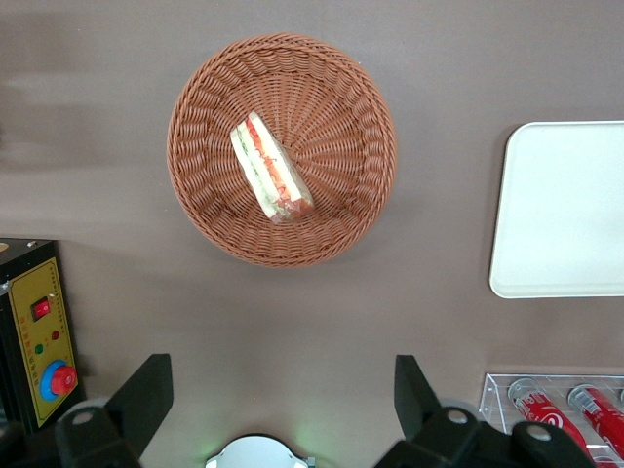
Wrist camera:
Is the gap between the gripper fingertips and the sandwich wedge at most 15 cm, measured in a straight line? (yes/no) no
so is the reddish-brown wicker basket at pixel 211,225 more than 18 cm from the fingertips in a straight line or what? (yes/no) yes
